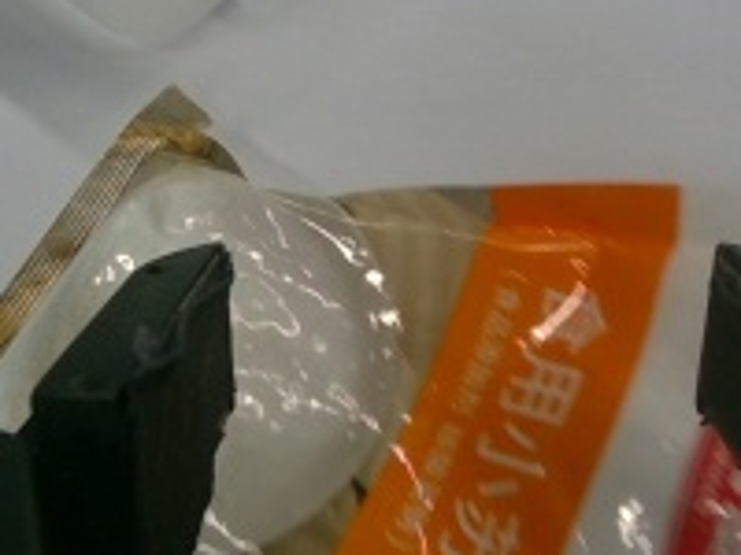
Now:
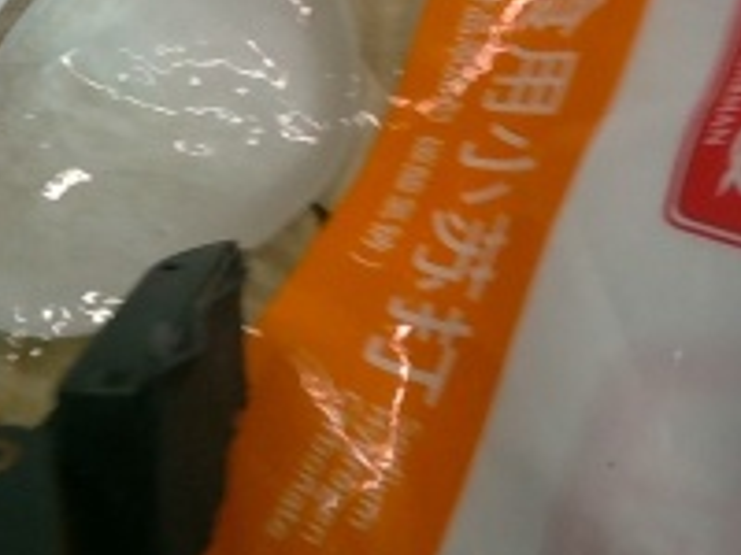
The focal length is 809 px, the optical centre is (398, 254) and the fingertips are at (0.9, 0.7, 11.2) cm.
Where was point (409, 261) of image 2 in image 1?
[435, 545]
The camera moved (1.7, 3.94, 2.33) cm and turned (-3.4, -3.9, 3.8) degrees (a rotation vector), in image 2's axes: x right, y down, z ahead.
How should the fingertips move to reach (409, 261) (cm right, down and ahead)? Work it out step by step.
In image 1: (435, 545)
Lens distortion: small
Without the rotation = (435, 545) rotated by (3.4, 3.9, -3.8) degrees = (507, 489)
Disparity in y = 489 - 261 = 228 px
Pixels from centre = 489 - 254 = 235 px
Depth = (focal length * move down - pixels from centre * move ahead) / disparity = (809 * 3.94 - 235 * 2.33) / 228 = (3187.46 - 547.55) / 228 = 2639.91 / 228 = 11.6 cm
Right of the camera = (x - centre x) * depth / focal length = (409 - 398) * 11.6 / 809 = 0.2 cm
Down from the camera = (y - centre y) * depth / focal length = (261 - 254) * 11.6 / 809 = 0.1 cm
From the fingertips = (right, down, depth) - fingertips = (0.2, 0.1, 11.6) - (0.9, 0.7, 11.2) = (-0.7, -0.6, 0.4) cm
Would the fingertips close on that exact spot? maybe
